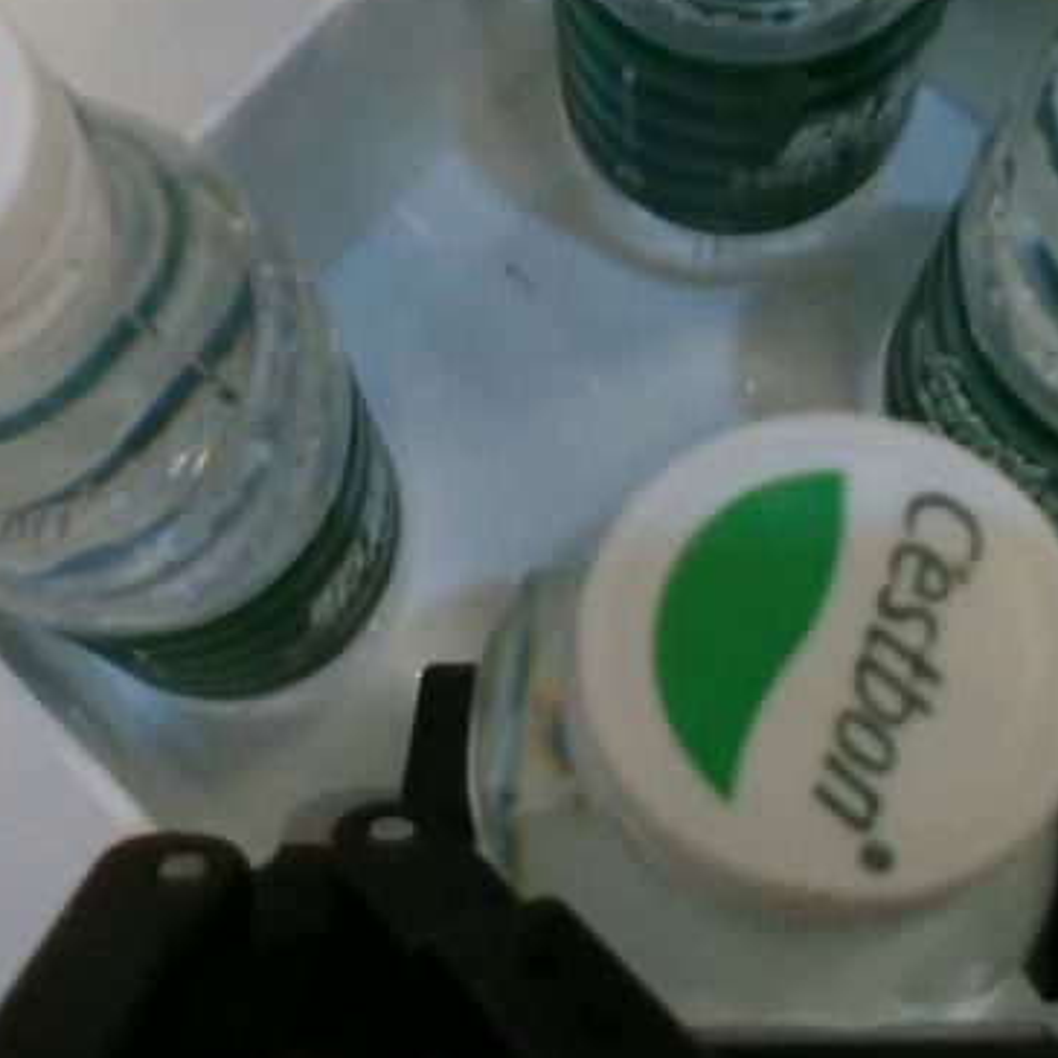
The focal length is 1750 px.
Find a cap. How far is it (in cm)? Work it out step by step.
Location: (838, 678)
Edges: (835, 417), (835, 914)
Span in pixels = 914 - 417 = 497 px
True span: about 4.0 cm
Depth = focal length * true span / span in pixels = 1750 * 4.0 / 497 = 14.1 cm
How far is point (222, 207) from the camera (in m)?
0.195
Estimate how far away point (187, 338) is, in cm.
18.7
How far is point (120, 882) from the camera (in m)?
0.130
